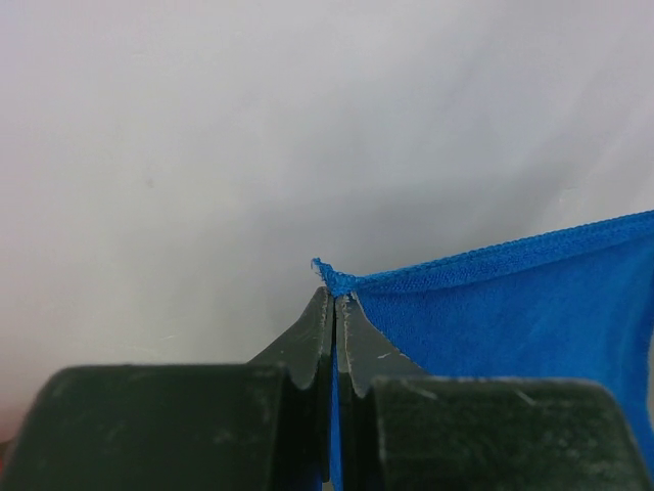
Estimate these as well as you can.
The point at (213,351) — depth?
35.9 cm
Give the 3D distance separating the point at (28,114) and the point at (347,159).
16.2 cm
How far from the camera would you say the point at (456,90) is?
23.9 cm
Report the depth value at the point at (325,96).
21.2 cm
